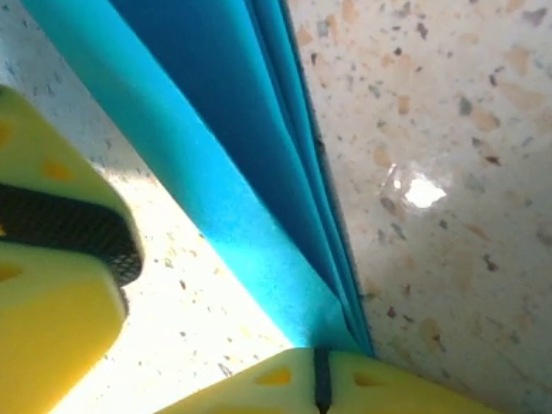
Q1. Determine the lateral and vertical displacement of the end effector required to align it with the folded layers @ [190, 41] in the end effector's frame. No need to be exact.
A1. Left: 2 cm, up: 5 cm.

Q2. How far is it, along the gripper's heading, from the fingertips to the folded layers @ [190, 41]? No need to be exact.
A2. 1 cm.

